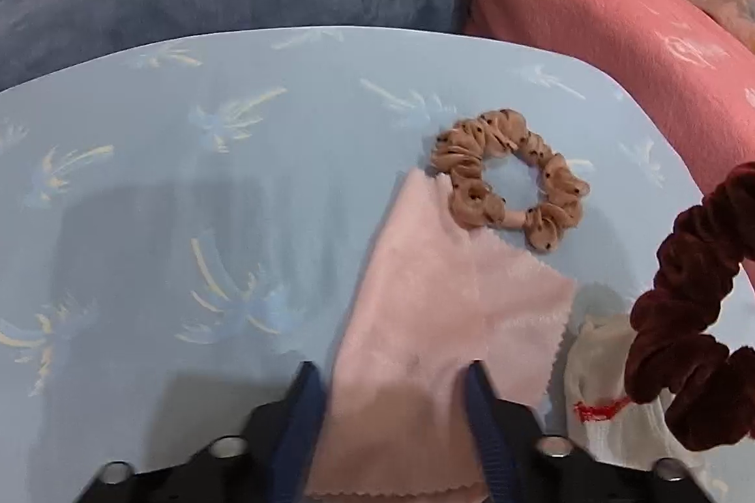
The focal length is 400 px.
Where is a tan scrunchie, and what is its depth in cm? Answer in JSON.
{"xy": [495, 131], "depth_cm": 17.8}
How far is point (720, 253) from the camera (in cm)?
8.3
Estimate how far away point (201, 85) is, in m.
0.181
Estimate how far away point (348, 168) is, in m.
0.168
